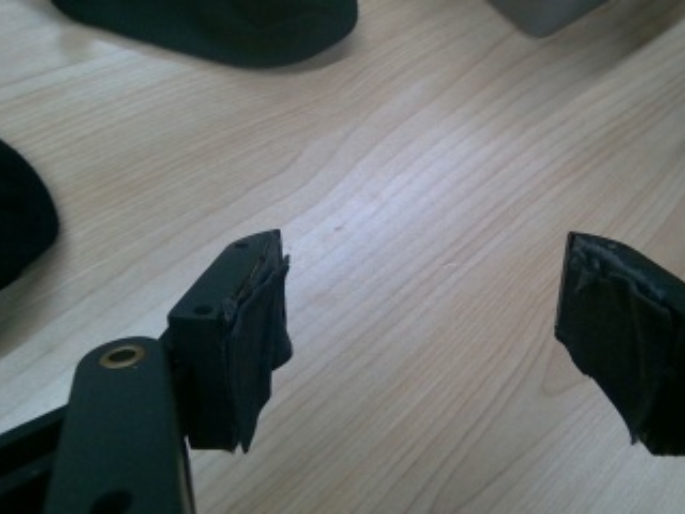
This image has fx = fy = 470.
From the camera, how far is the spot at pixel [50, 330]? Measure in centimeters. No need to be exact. About 15 centimeters from the camera.
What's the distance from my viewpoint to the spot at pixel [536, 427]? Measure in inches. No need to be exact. Maybe 6 inches.
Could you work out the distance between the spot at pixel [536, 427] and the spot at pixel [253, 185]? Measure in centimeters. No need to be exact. roughly 14 centimeters
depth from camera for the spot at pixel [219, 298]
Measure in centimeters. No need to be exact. 8 centimeters or so.
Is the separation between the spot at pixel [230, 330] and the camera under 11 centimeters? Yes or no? Yes
